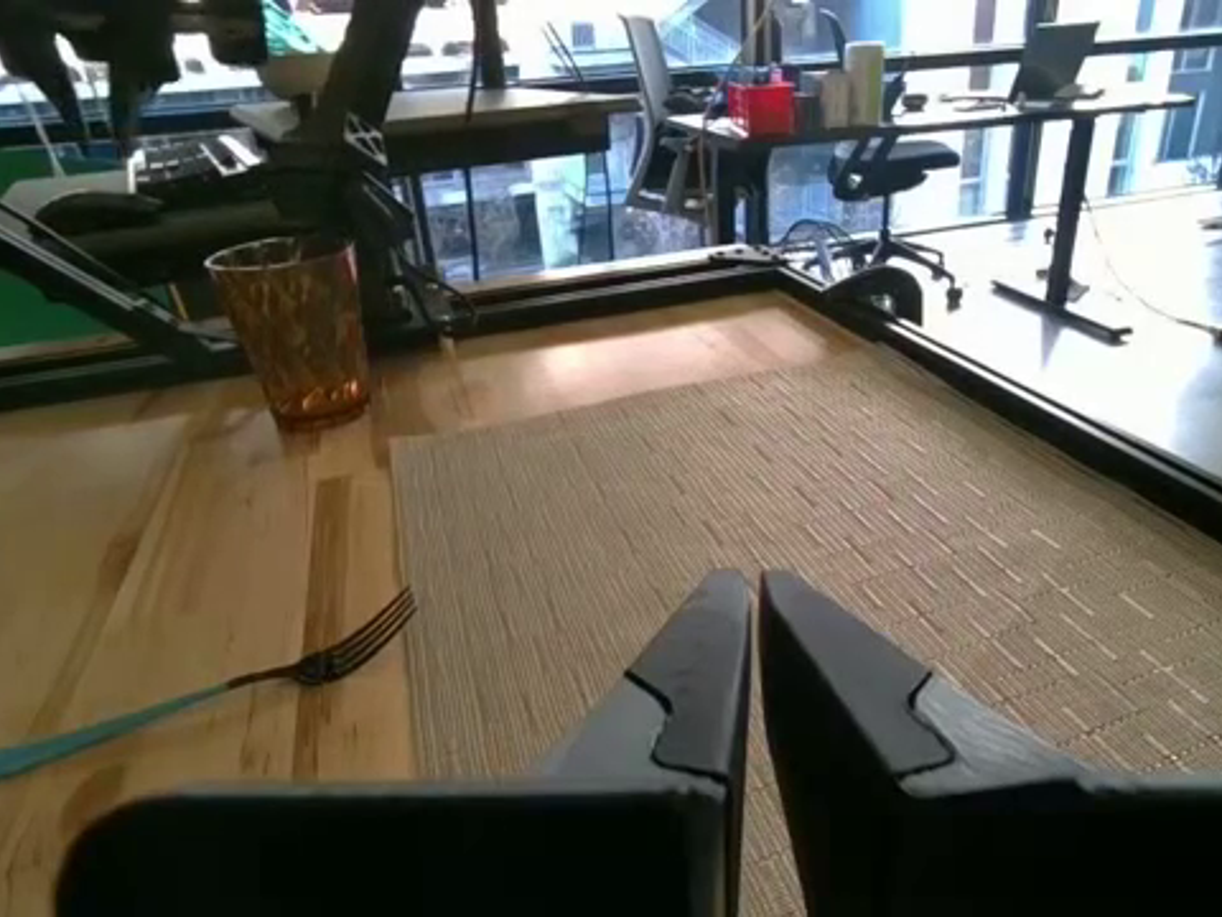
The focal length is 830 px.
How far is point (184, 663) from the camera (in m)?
0.343
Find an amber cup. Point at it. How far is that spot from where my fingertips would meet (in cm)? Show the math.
Where the fingertips would meet: at (759, 604), depth: about 10.9 cm
Amber cup: at (286, 278), depth: about 50.5 cm
Ahead = object depth - fingertip depth = 50.5 - 10.9 = 39.6 cm
Right of the fingertips: about -25.0 cm
Down from the fingertips: about -13.1 cm
Total distance = sqrt(ahead^2 + right^2 + down^2) = sqrt(39.6^2 + (-25.0)^2 + (-13.1)^2) = 48.6 cm
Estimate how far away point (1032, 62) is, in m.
2.658
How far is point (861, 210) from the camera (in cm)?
347.2
